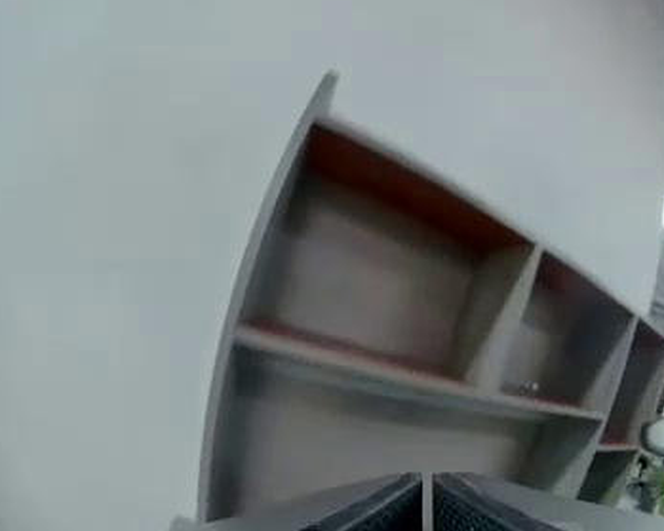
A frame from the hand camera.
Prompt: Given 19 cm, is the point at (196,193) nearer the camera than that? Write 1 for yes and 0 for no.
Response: 0

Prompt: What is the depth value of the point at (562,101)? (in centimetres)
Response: ~50.1 cm

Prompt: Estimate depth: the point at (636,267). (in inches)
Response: ~20.0 in

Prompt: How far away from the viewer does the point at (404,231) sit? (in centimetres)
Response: ~43.2 cm

